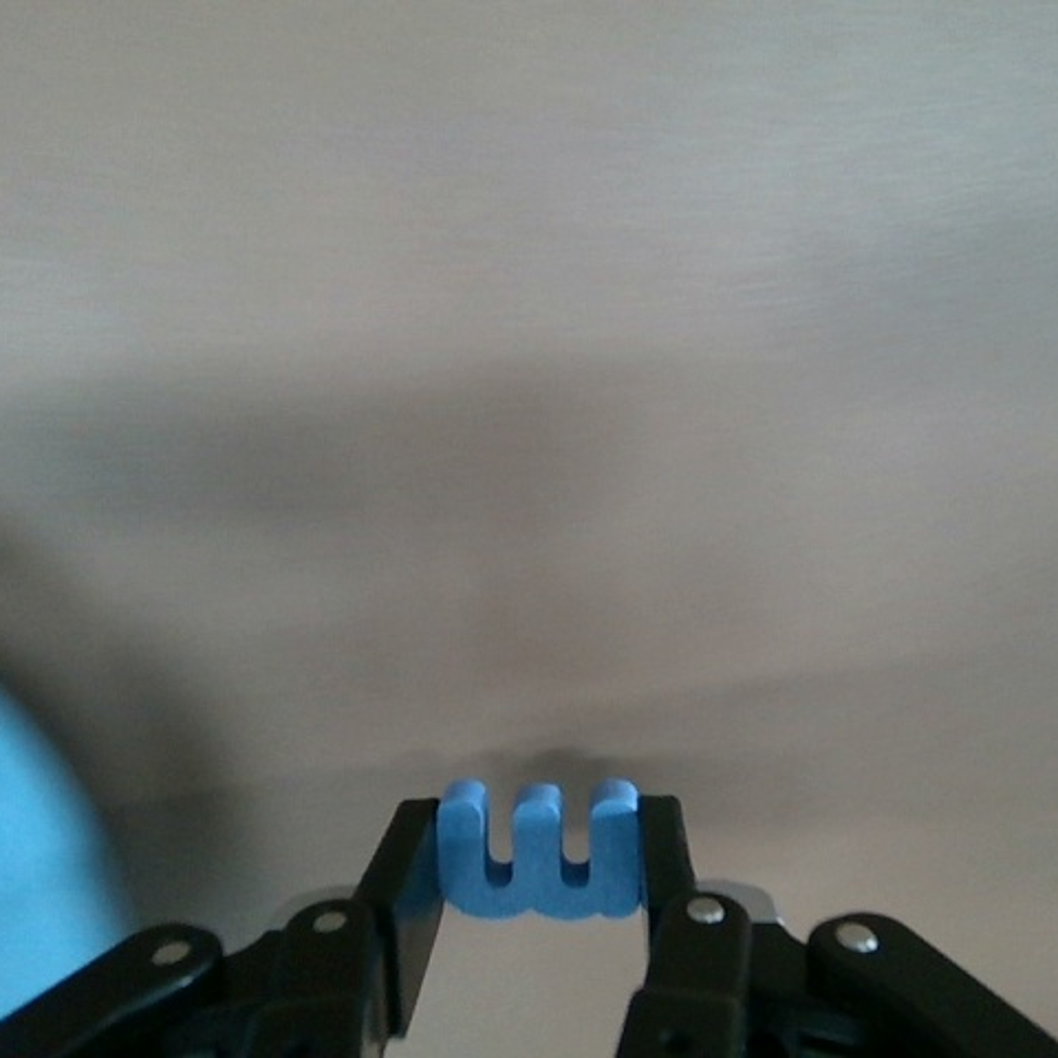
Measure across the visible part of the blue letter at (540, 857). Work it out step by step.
Real size ~ 2.4 cm
Edges: (539, 784), (541, 916)
Apparent size = sqrt((541 - 539)**2 + (916 - 784)**2) = 132 px
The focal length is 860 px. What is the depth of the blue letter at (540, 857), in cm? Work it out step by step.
Distance = focal length * real size / apparent size = 860 * 2.4 / 132 = 15.6 cm
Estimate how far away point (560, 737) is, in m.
0.177
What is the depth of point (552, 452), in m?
0.163
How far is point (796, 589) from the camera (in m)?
0.171
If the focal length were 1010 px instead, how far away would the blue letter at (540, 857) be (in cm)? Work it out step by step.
Distance = focal length * real size / apparent size = 1010 * 2.4 / 132 = 18.4 cm
